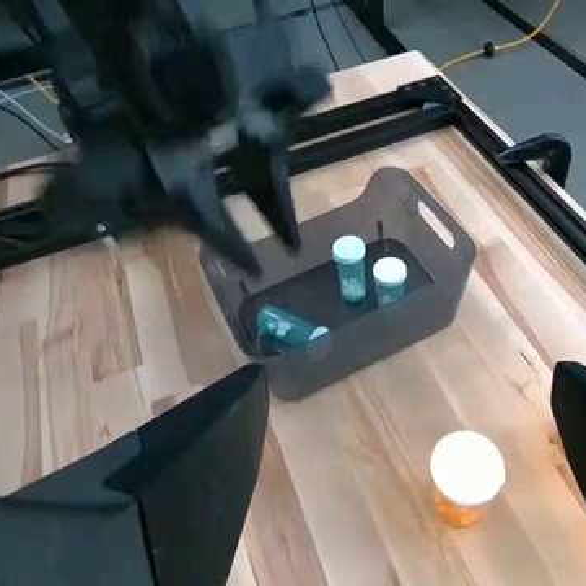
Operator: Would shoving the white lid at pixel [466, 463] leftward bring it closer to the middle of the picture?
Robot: Yes.
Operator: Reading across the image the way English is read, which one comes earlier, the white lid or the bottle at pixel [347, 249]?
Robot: The bottle.
